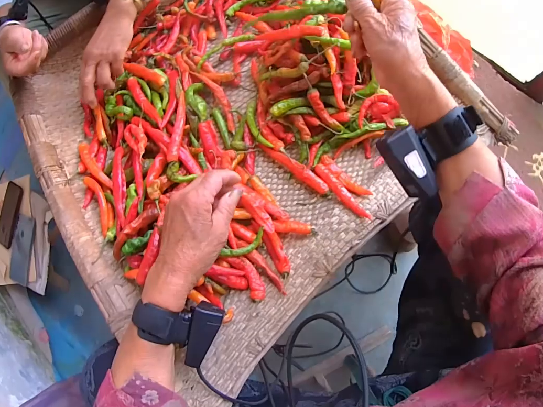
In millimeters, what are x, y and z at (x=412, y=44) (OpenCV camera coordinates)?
(119, -142, 239)

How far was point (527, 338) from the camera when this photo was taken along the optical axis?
0.573ft

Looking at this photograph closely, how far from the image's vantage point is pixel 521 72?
80.8 centimetres

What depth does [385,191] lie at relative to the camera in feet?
1.41

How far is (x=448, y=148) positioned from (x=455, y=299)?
0.19 metres

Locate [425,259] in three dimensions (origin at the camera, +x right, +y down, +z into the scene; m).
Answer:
(0.189, 0.073, 0.367)

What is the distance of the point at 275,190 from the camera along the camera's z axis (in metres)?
0.45

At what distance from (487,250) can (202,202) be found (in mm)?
273

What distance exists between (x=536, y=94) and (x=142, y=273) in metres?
1.29

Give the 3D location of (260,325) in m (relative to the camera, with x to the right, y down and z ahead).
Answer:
(-0.019, 0.150, 0.380)

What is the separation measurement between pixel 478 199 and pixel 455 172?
0.03 metres

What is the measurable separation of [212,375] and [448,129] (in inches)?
14.62

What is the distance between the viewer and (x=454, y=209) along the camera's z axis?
0.26 m

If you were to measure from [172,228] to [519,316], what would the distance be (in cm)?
32.1

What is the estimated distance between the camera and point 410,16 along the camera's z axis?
0.24 m

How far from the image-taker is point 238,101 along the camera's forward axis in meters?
0.48

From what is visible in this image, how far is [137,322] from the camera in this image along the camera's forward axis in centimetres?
27.4

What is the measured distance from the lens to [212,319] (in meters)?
0.31
